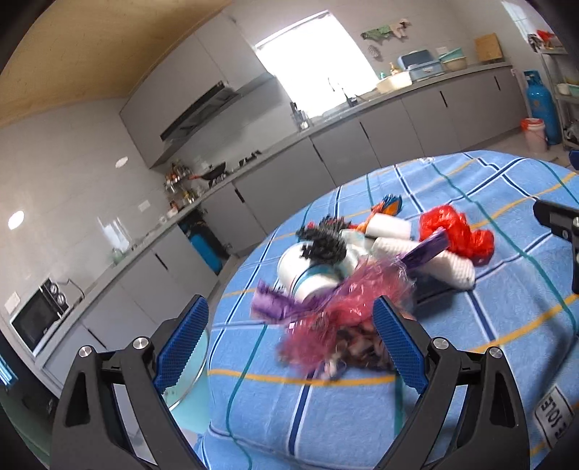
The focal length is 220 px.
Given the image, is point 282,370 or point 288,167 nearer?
point 282,370

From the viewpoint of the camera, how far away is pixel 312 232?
21.9 centimetres

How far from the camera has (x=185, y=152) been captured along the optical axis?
97.60 inches

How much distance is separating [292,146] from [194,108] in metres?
1.074

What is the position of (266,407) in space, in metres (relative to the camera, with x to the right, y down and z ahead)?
(-0.021, 0.151, 0.156)

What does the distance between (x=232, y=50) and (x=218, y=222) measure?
5.881 ft

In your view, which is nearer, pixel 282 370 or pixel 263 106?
pixel 282 370

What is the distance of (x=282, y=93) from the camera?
2.024m

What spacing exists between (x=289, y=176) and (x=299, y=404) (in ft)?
6.123

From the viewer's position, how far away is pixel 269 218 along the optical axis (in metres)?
2.123

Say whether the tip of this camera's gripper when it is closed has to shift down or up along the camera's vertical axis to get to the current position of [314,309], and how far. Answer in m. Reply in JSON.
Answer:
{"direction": "down", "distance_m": 0.026}

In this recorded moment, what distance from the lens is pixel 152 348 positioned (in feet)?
0.212

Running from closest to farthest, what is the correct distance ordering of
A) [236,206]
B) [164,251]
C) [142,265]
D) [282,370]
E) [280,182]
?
[282,370], [142,265], [164,251], [280,182], [236,206]

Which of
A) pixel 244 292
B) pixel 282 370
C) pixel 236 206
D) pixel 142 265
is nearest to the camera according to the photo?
pixel 282 370

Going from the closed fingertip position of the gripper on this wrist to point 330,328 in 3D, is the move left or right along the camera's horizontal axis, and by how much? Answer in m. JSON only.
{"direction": "right", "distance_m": 0.032}

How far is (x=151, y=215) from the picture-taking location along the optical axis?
7.007ft

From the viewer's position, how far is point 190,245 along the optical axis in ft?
5.983

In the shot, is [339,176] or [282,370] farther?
[339,176]

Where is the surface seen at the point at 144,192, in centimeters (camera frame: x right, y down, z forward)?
(-166.3, -51.3, 213.0)

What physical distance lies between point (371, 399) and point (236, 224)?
2177 millimetres

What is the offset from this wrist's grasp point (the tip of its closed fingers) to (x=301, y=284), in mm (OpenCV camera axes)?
(12, 14, 97)

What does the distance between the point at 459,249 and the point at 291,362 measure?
20.1 centimetres

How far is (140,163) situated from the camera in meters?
2.163

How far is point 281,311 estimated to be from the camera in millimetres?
189

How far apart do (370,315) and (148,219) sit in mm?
2535

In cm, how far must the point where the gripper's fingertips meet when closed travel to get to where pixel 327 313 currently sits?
4.5

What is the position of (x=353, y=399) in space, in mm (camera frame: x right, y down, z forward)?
(48, 123, 132)
